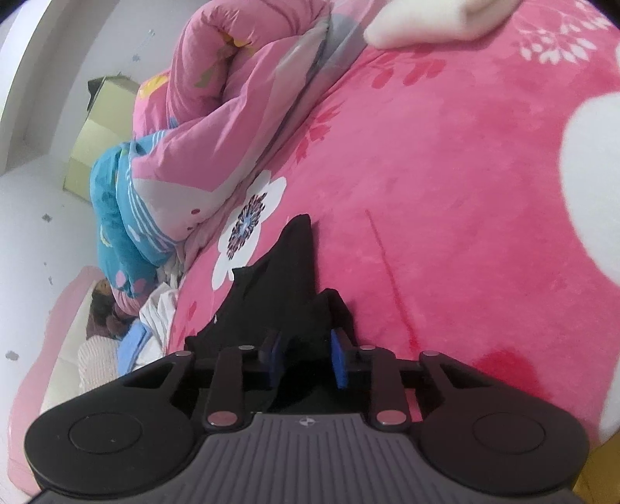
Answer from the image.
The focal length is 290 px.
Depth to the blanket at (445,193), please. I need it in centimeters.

Approximately 16.1 cm.

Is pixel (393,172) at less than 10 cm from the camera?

No.

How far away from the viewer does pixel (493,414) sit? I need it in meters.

Approximately 0.049 m.

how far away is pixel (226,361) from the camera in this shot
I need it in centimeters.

Approximately 8.8 cm.

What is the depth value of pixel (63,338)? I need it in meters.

Approximately 1.093 m.

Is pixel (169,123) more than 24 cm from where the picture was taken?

Yes.

